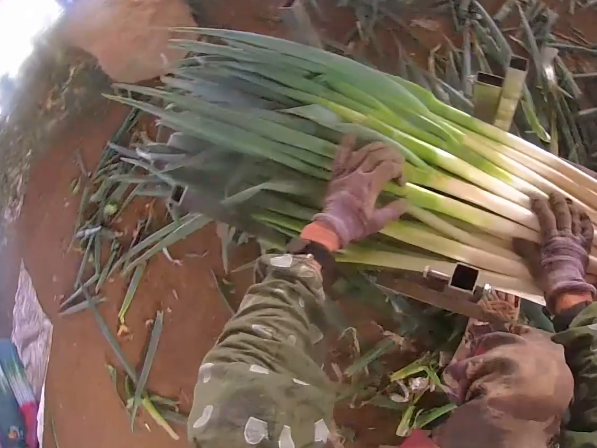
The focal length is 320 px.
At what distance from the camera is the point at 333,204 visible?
1.408ft

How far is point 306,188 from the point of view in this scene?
47.7cm

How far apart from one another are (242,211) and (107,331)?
982 millimetres

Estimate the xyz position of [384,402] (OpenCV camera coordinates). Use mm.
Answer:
(183, 417, 642)

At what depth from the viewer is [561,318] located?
0.288 meters

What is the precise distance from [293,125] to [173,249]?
2.248 feet

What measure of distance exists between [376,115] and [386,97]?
38mm

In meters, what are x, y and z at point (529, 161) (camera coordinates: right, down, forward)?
(0.355, -0.101, 0.399)

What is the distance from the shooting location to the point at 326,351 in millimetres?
745

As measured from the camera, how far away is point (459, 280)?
277 millimetres

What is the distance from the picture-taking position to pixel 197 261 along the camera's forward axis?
0.947 m

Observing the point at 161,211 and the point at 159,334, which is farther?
the point at 161,211

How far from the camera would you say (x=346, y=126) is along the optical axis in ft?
1.479

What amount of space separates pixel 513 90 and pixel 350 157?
0.810ft

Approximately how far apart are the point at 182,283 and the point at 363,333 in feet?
1.898

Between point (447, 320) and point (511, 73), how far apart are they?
538mm

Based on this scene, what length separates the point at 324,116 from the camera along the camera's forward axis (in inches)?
18.51

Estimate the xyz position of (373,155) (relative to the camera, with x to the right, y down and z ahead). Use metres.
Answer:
(0.101, -0.094, 0.422)

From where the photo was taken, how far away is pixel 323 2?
1034mm
